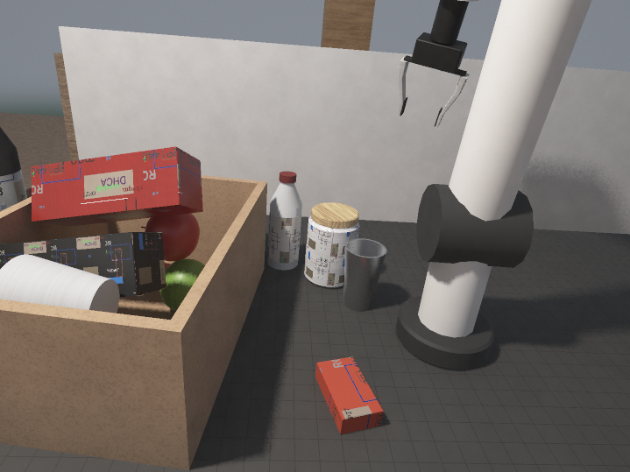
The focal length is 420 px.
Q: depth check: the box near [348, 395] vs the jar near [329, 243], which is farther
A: the jar
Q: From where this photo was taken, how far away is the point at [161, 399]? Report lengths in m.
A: about 0.377 m
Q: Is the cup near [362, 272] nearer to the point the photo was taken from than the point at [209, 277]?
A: nope
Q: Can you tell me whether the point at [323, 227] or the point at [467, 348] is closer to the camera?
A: the point at [467, 348]
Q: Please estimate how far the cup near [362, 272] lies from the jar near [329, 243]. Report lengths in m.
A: about 0.083 m
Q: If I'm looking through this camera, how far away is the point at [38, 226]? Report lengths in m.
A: about 0.568 m
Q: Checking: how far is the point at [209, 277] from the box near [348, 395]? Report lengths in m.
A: about 0.214 m
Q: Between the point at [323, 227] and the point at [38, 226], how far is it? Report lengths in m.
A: about 0.413 m
